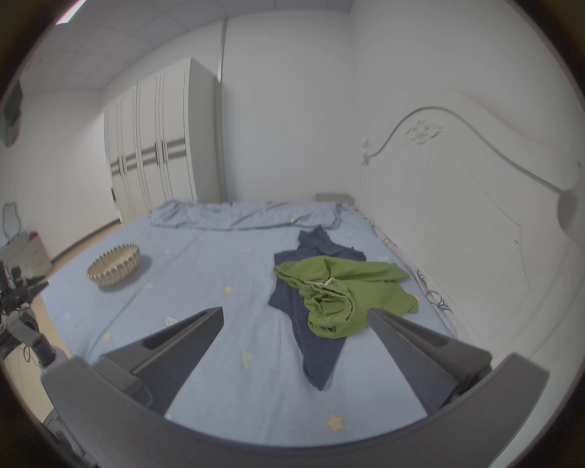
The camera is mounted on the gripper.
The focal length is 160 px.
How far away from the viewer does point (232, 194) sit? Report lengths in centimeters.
188.3 centimeters
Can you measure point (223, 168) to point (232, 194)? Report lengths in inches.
13.6 inches
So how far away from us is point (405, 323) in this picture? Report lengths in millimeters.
64 millimeters
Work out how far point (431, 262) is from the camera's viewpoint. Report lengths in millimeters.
449 millimeters
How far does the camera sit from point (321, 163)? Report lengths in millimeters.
1655 millimeters
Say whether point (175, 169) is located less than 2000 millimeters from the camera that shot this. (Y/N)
Y
